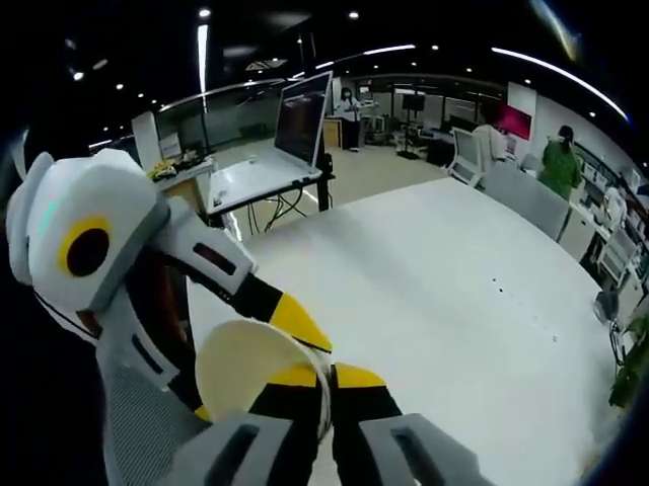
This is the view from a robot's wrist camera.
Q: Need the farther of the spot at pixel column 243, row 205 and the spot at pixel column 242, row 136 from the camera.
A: It's the spot at pixel column 242, row 136.
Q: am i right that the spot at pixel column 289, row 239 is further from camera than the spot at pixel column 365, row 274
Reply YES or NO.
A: YES.
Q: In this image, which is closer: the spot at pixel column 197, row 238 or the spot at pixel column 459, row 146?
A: The spot at pixel column 197, row 238 is nearer.
